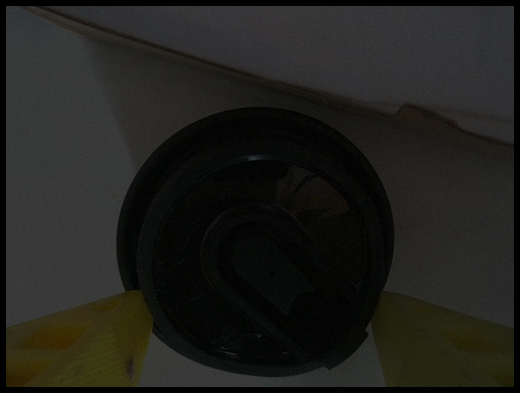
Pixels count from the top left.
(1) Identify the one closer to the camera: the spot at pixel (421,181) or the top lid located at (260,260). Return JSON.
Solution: {"value": "top lid located at (260,260)"}
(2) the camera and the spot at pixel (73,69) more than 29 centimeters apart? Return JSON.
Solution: {"value": false}
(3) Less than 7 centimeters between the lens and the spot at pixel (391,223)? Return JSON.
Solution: {"value": false}
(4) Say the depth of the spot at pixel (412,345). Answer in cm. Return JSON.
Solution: {"value_cm": 7.2}
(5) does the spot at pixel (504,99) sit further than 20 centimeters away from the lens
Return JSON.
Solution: {"value": false}
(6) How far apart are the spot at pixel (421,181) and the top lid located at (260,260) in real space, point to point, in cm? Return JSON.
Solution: {"value_cm": 7.7}
